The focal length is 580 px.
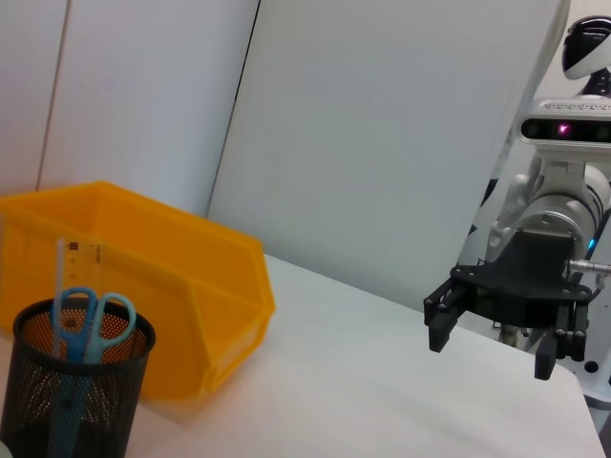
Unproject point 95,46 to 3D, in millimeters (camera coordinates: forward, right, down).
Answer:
(561, -195, -178)

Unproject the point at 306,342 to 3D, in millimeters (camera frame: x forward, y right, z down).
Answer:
(657, 8, 125)

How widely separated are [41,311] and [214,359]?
0.13 meters

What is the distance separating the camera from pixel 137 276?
446 mm

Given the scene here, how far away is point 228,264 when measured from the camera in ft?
1.85

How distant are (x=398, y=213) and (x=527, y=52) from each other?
27.3 centimetres

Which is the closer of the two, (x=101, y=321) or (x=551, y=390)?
(x=101, y=321)

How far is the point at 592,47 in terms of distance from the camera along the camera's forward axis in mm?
1905

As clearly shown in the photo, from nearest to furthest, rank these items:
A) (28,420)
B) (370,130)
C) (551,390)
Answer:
(28,420) < (551,390) < (370,130)

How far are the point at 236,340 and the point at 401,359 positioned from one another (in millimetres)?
267

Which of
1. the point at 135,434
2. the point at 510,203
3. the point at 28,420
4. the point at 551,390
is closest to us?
the point at 28,420

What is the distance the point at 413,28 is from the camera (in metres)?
0.80

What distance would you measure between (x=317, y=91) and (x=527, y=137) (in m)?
0.43

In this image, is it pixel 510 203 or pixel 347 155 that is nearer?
pixel 347 155

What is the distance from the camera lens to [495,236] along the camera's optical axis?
7.885 feet

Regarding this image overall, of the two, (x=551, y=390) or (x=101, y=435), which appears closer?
(x=101, y=435)

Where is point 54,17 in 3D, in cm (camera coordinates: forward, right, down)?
(49.6, -20.7, -18.1)

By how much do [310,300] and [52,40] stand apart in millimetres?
434

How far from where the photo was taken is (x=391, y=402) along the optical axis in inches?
23.06

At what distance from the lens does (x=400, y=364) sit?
0.67 m

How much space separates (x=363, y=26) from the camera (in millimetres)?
822

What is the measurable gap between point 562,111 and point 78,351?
39.9cm

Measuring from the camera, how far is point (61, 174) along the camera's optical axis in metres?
0.58
